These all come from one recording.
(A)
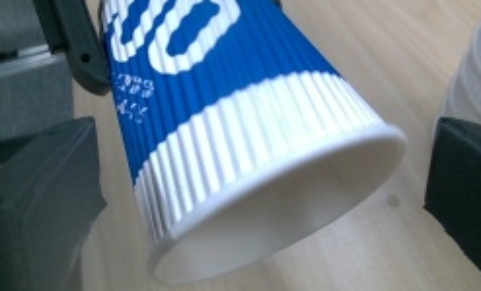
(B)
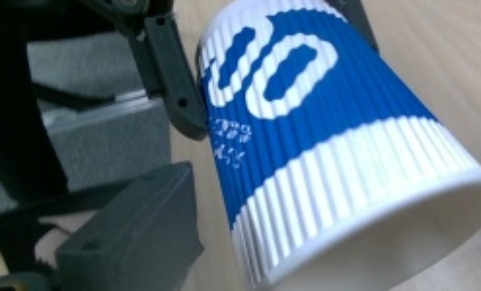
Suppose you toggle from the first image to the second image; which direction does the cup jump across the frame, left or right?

right

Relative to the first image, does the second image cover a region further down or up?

up

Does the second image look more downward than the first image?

no

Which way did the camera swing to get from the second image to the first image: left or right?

right

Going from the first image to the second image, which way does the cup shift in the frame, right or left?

right

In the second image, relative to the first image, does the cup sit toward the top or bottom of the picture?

bottom

